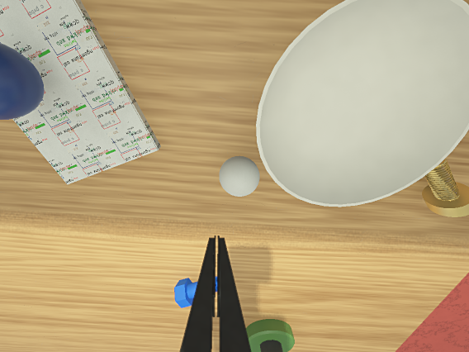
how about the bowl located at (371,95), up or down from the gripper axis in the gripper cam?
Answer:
up
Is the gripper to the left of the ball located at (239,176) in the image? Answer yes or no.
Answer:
yes
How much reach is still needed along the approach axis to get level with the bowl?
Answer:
11.5 centimetres
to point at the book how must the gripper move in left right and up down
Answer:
13.3 centimetres to the left; 9.9 centimetres up
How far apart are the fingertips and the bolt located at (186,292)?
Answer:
23.3 centimetres
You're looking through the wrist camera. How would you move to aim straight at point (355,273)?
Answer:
21.6 centimetres to the right; 19.9 centimetres down
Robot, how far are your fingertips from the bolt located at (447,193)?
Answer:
26.2 centimetres
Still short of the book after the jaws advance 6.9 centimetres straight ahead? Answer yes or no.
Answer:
yes
